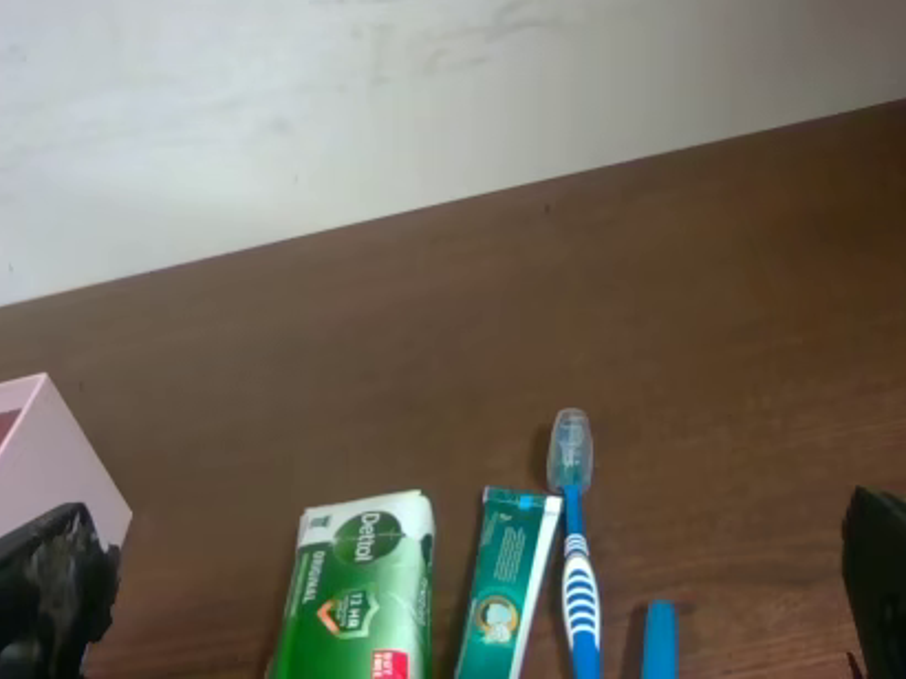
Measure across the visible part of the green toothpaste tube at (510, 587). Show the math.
Physical size ≈ 2.4 cm
Opposite edges: (472, 582), (538, 592)
Apparent size = sqrt((538 - 472)^2 + (592 - 582)^2) = 67 px
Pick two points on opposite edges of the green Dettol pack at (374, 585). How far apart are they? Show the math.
Physical size ≈ 5.2 cm
Opposite edges: (293, 583), (429, 588)
Apparent size = sqrt((429 - 293)^2 + (588 - 583)^2) = 136 px
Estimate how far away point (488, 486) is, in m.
0.332
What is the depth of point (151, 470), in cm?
39.3
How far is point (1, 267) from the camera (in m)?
0.621
